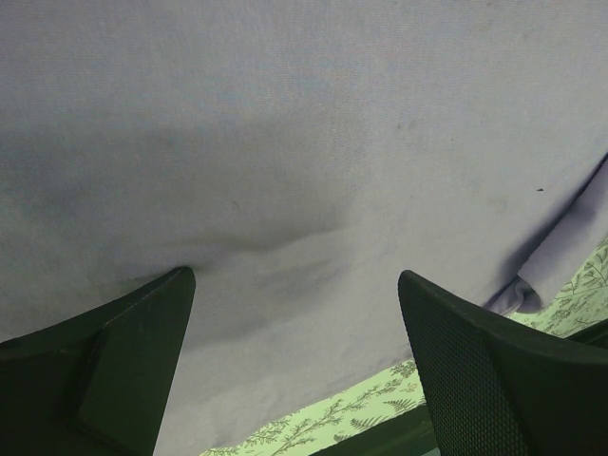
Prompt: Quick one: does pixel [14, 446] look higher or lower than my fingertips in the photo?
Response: lower

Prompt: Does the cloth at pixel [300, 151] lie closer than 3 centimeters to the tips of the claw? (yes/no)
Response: no

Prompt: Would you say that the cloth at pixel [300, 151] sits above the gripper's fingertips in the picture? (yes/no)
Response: yes

